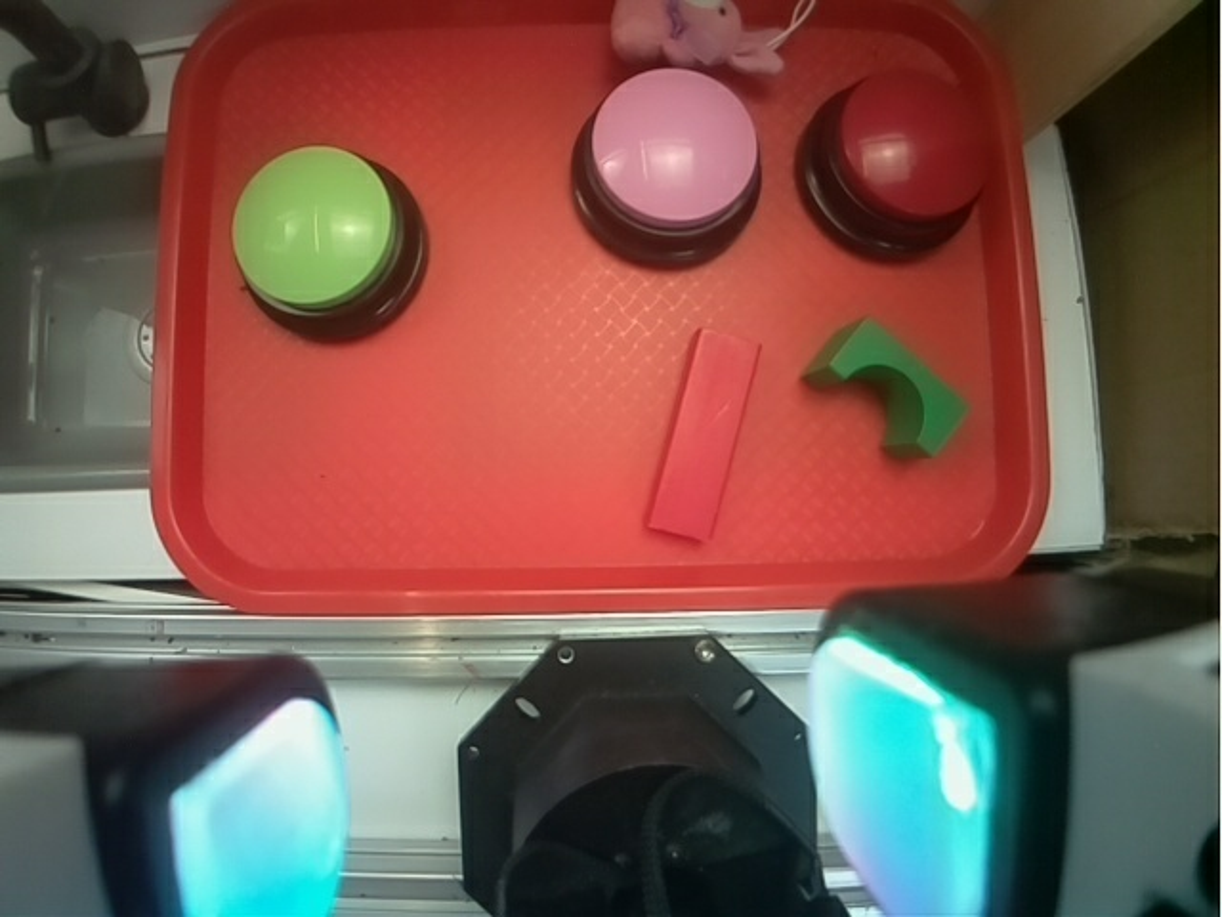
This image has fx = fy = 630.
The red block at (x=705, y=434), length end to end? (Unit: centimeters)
8.9 cm

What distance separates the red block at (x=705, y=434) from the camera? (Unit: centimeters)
27.3 cm

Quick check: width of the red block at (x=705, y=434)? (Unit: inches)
1.1 in

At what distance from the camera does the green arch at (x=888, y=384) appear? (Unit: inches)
11.0 in

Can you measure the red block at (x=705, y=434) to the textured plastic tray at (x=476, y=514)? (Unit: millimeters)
108 mm

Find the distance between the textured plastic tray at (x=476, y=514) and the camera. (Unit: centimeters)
28.4 cm

